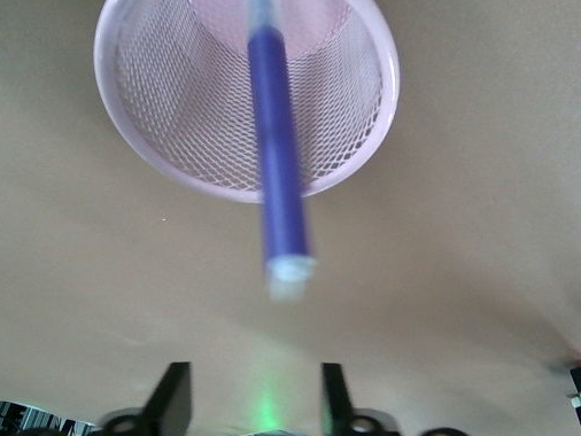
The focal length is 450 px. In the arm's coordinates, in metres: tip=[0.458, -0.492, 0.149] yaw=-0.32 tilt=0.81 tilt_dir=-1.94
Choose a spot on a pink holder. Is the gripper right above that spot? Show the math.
Pink holder: pixel (200, 134)
Where the gripper would land: (274, 125)
Offset right in the image ≈ -0.024 m
Offset up in the image ≈ 0.052 m (measured parallel to the ground, though from here the point appears below the landing spot)
Image right, in the arm's axes = (cos(yaw), sin(yaw)) = (cos(-0.32), sin(-0.32)) = (0.949, -0.315)
Image up, in the arm's axes = (-sin(yaw), cos(yaw)) = (0.315, 0.949)
Move = offset right · image right + offset up · image up = -0.024 · (0.949, -0.315) + 0.052 · (0.315, 0.949) = (-0.006, 0.057) m
New position = tip + move = (0.458, -0.492) + (-0.006, 0.057) = (0.452, -0.435) m
Distance to move = √((-0.006)² + 0.057²) = 0.057 m
Lined up (within 0.02 m)? 0.057 ≥ 0.02, so no
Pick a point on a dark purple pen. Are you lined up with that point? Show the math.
Dark purple pen: pixel (279, 157)
Where the gripper would land: (274, 125)
Offset right in the image ≈ 0.008 m
Offset up in the image ≈ 0.067 m (measured parallel to the ground, though from here the point appears below the landing spot)
Image right, in the arm's axes = (cos(yaw), sin(yaw)) = (cos(-0.32), sin(-0.32)) = (0.949, -0.315)
Image up, in the arm's axes = (-sin(yaw), cos(yaw)) = (0.315, 0.949)
Move = offset right · image right + offset up · image up = 0.008 · (0.949, -0.315) + 0.067 · (0.315, 0.949) = (0.029, 0.061) m
New position = tip + move = (0.458, -0.492) + (0.029, 0.061) = (0.487, -0.431) m
Distance to move = √(0.029² + 0.061²) = 0.068 m
Lined up (within 0.02 m)? 0.068 ≥ 0.02, so no
